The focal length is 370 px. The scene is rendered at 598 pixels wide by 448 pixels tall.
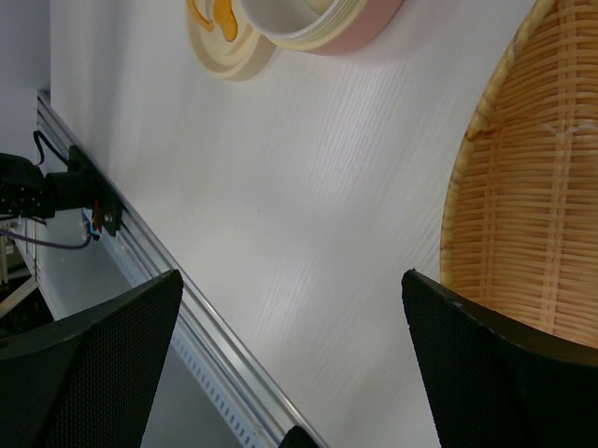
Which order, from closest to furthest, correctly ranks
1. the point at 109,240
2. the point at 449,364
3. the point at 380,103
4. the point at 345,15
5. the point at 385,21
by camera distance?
the point at 449,364 < the point at 345,15 < the point at 385,21 < the point at 380,103 < the point at 109,240

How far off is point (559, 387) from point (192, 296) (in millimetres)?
454

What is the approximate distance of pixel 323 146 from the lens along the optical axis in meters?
0.291

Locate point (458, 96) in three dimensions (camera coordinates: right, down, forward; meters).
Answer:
(0.096, -0.078, 0.218)

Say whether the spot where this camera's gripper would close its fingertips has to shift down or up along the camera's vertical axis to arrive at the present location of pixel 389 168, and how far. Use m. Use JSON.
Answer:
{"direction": "up", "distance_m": 0.061}

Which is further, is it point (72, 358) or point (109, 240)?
point (109, 240)

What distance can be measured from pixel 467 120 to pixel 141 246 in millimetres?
481

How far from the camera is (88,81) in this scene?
57.8 centimetres

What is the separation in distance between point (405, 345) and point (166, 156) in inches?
13.86

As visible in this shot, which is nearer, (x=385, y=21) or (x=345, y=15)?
(x=345, y=15)

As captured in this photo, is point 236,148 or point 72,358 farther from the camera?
point 236,148

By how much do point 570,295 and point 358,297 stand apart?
14.3 centimetres

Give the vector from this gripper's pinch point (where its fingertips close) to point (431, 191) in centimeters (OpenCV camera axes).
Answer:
(9.1, -4.3, 9.1)

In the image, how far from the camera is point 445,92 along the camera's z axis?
0.730 ft

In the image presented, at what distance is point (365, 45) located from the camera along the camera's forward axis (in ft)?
0.824

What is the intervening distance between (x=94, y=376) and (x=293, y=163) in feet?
0.827

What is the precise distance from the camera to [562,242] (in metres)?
0.190

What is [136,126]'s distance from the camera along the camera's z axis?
493mm

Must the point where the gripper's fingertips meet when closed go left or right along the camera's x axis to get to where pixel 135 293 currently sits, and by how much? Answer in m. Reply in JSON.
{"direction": "left", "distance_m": 0.047}

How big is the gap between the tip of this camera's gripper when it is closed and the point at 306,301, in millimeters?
194

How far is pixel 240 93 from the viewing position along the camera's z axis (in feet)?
1.132

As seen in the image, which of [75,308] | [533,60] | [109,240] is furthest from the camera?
[75,308]

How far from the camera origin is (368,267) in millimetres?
284

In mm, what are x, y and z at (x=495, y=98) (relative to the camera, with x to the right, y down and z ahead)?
(94, -61, 173)

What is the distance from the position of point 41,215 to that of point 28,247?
25.40 inches

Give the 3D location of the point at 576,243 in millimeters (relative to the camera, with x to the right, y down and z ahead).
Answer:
(143, 8, 187)

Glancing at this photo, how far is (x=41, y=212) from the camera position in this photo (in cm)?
55.1
